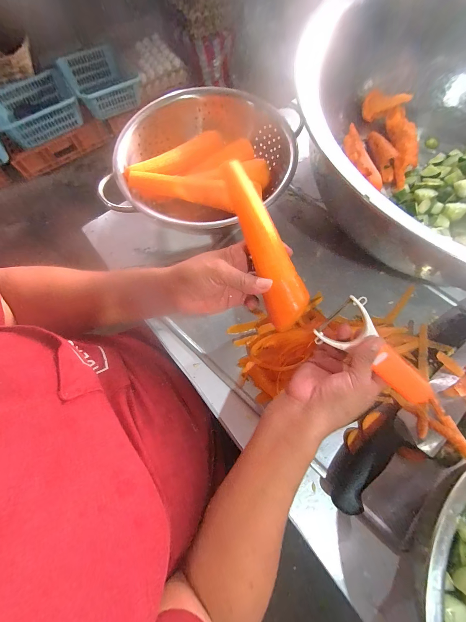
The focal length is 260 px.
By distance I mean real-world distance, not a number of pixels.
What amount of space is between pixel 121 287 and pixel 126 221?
0.784ft

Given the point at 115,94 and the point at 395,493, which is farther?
the point at 115,94

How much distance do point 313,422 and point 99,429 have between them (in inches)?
7.25

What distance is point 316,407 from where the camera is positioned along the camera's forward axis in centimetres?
24.4

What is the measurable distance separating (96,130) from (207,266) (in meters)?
1.620

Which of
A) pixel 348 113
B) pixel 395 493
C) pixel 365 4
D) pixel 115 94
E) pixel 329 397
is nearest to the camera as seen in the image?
pixel 329 397

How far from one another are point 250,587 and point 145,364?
0.750ft

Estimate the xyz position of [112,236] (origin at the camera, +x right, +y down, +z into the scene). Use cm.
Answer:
(-21.2, -13.2, 45.2)

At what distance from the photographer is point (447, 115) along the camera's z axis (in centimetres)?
50.8

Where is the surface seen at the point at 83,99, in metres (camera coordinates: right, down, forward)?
(-0.750, -1.057, 1.287)

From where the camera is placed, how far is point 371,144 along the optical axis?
1.589 feet

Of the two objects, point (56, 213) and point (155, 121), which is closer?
point (155, 121)

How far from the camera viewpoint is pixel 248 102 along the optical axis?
0.411 meters

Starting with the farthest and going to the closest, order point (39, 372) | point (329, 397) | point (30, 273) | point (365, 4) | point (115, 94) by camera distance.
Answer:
point (115, 94) → point (365, 4) → point (30, 273) → point (329, 397) → point (39, 372)

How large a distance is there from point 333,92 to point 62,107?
1407 millimetres

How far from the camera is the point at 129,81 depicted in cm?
123.6

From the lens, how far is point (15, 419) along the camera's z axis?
16.4 centimetres

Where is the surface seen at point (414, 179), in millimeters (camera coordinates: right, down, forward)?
(319, -232, 452)

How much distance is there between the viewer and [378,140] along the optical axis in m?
0.470

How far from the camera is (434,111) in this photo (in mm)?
515

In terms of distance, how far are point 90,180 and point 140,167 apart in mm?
1439

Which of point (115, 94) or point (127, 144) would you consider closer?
point (127, 144)

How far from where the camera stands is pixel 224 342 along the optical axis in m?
0.385
